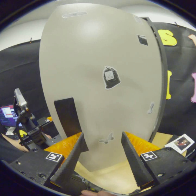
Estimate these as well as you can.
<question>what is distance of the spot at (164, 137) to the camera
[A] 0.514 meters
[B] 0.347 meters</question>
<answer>A</answer>
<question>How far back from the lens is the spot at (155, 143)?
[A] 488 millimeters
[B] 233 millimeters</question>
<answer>A</answer>
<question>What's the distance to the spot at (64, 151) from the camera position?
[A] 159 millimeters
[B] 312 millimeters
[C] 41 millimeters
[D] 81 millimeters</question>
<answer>D</answer>
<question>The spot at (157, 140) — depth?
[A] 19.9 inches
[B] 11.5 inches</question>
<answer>A</answer>
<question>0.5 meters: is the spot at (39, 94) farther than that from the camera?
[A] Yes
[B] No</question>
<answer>A</answer>
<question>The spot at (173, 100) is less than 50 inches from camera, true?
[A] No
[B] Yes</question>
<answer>B</answer>
